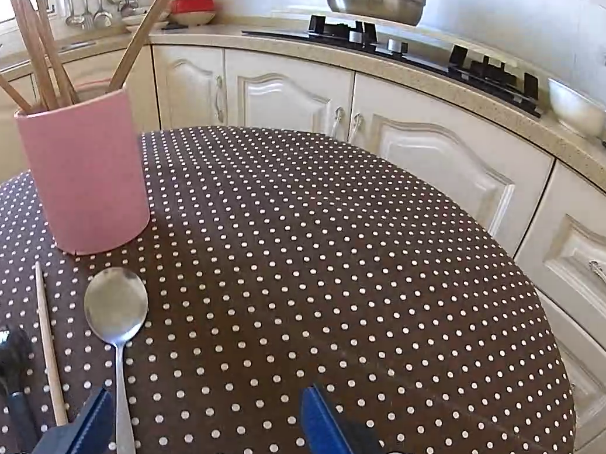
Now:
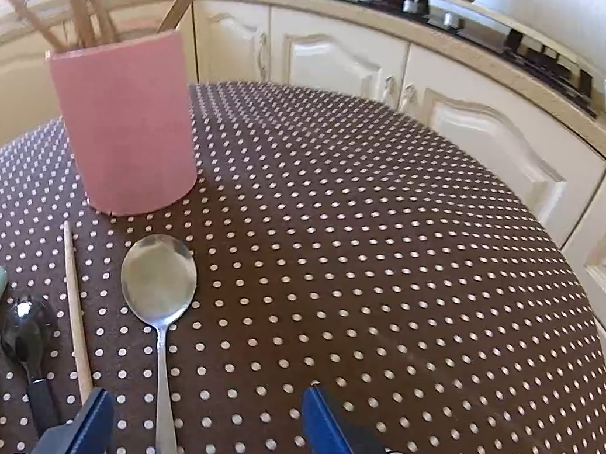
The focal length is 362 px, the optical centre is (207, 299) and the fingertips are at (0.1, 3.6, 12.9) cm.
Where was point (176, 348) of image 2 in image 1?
[132, 360]
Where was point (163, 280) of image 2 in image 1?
[119, 305]
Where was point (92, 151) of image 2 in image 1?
[57, 200]
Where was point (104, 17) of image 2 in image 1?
[62, 78]
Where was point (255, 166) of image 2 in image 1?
[202, 204]
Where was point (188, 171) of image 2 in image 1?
[141, 213]
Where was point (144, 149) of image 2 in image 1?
[101, 195]
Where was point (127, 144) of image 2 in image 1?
[86, 193]
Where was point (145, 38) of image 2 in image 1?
[98, 98]
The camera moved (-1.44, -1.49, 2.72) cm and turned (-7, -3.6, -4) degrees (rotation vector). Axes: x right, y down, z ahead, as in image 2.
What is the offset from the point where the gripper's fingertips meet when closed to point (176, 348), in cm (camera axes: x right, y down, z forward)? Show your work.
Match in image 1: (132, 360)
Lens distortion: small
Corrected for the turn = (132, 360) rotated by (7, 3.6, 4) degrees = (154, 310)
Parallax in y = 310 - 348 = -38 px
Pixels from centre = 310 - 299 = 11 px
Depth = (focal length × move down - pixels from centre × move ahead) / parallax = (362 × (-1.49) - 11 × 2.72) / (-38) = (-539.38 - 29.92) / (-38) = -569.3 / (-38) = 15.0 cm
Right of the camera = (x - centre x) × depth / focal length = (176 - 207) × 15.0 / 362 = -1.3 cm
Down from the camera = (y - centre y) × depth / focal length = (348 - 299) × 15.0 / 362 = 2.0 cm
From the fingertips = (right, down, depth) - fingertips = (-1.3, 2.0, 15.0) - (0.1, 3.6, 12.9) = (-1.4, -1.6, 2.1) cm
Between the fingers? no
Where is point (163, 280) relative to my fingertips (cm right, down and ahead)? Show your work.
Match in image 1: (119, 305)
Lens distortion: small
Corrected for the turn = (119, 305) rotated by (7, 3.6, 4) degrees = (144, 256)
Parallax in y = 256 - 280 = -24 px
Pixels from centre = 256 - 299 = -43 px
Depth = (focal length × move down - pixels from centre × move ahead) / parallax = (362 × (-1.49) - (-43) × 2.72) / (-24) = (-539.38 - (-116.96)) / (-24) = -422.42 / (-24) = 17.6 cm
Right of the camera = (x - centre x) × depth / focal length = (163 - 207) × 17.6 / 362 = -2.1 cm
Down from the camera = (y - centre y) × depth / focal length = (280 - 299) × 17.6 / 362 = -0.9 cm
From the fingertips = (right, down, depth) - fingertips = (-2.1, -0.9, 17.6) - (0.1, 3.6, 12.9) = (-2.2, -4.5, 4.7) cm
Between the fingers? no
